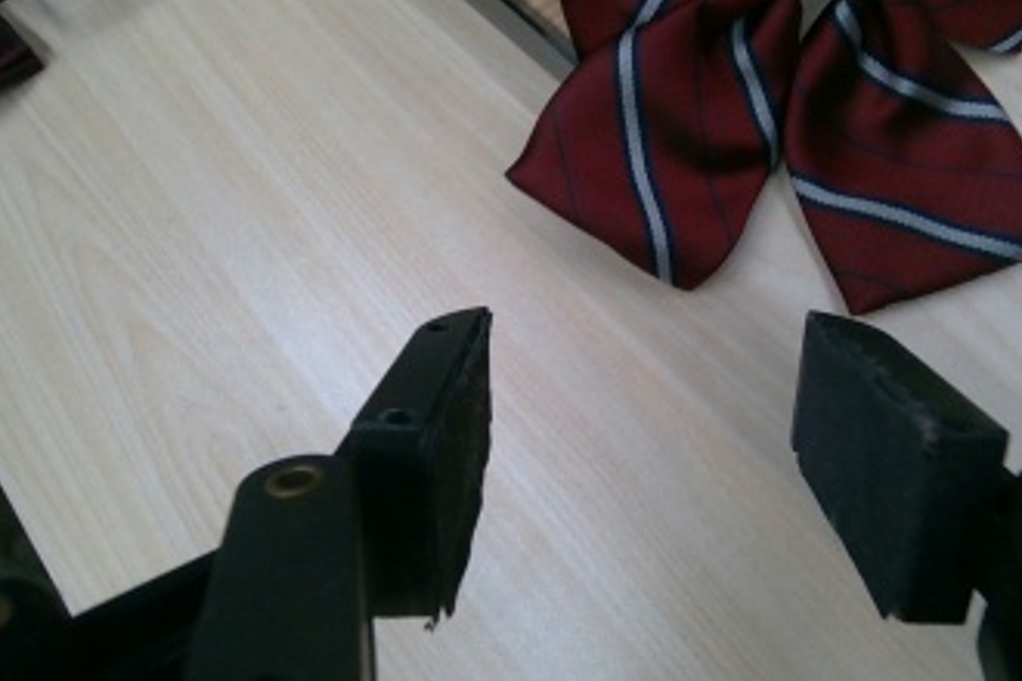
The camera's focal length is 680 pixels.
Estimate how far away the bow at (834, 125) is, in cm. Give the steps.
Real size ≈ 12.6 cm
Edges: (537, 125), (1011, 125)
Size in the image = 1011 - 537 = 474 px
Distance = focal length · real size / size in the image = 680 · 12.6 / 474 = 18.1 cm
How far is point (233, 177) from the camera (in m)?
0.23
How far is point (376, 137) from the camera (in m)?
0.22
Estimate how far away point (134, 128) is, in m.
0.24
